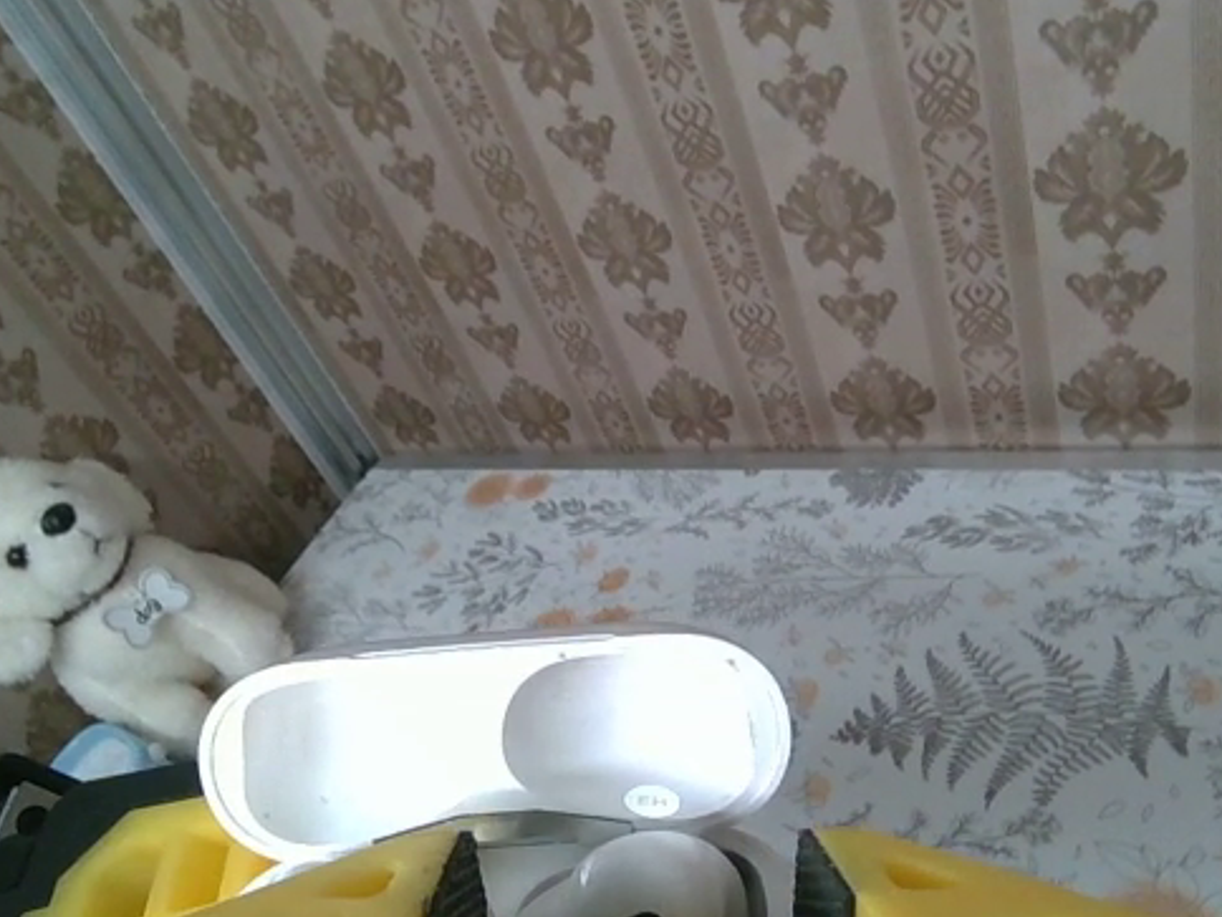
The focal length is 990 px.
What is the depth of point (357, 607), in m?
0.723
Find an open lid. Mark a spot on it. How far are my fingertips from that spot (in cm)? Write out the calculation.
Where the fingertips would meet: pixel (638, 877), depth ~ 9.3 cm
Open lid: pixel (493, 743), depth ~ 9.9 cm
Forward = object depth - fingertip depth = 9.9 - 9.3 = 0.6 cm
Right of the fingertips ~ -1.4 cm
Down from the fingertips ~ -1.1 cm
Distance = sqrt(forward**2 + right**2 + down**2) = sqrt(0.6**2 + (-1.4)**2 + (-1.1)**2) = 1.9 cm
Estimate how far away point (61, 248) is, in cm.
69.8
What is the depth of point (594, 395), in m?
0.749
